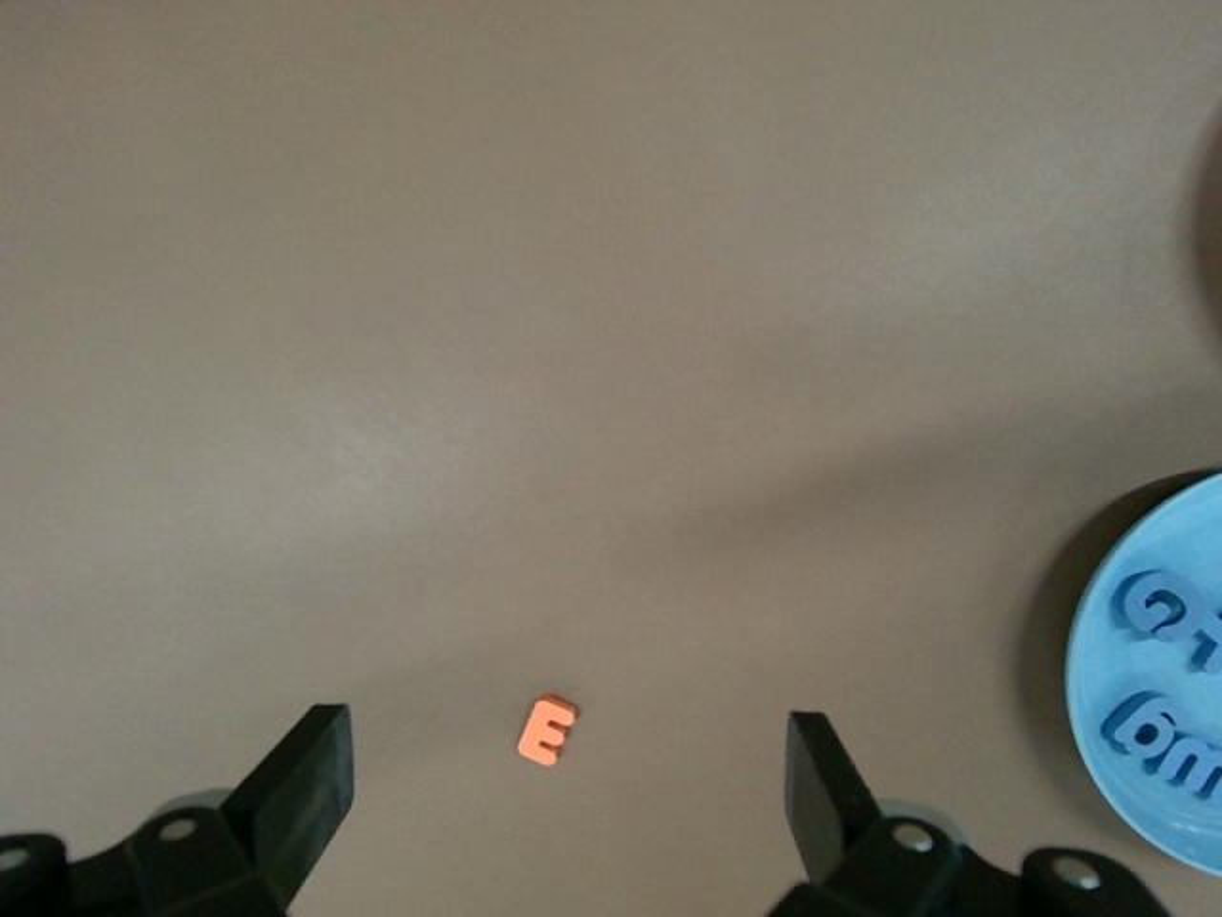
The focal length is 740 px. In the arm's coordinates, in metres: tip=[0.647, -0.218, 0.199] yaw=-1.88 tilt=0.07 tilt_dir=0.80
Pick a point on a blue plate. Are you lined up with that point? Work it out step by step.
Blue plate: pixel (1167, 824)
Spot straight below the gripper: (621, 567)
Error right in the image ≈ 0.255 m
Error up in the image ≈ -0.122 m
Image right, in the arm's axes = (cos(yaw), sin(yaw)) = (cos(-1.88), sin(-1.88)) = (-0.304, -0.953)
Image up, in the arm's axes = (-sin(yaw), cos(yaw)) = (0.953, -0.304)
Move = error right × image right + error up × image up = 0.255 × (-0.304, -0.953) + (-0.122) × (0.953, -0.304) = (-0.194, -0.206) m
Goal = tip + move = (0.647, -0.218) + (-0.194, -0.206) = (0.453, -0.424) m
Length of the move = √((-0.194)² + (-0.206)²) = 0.283 m
Lined up (within 0.02 m)? 0.283 ≥ 0.02, so no
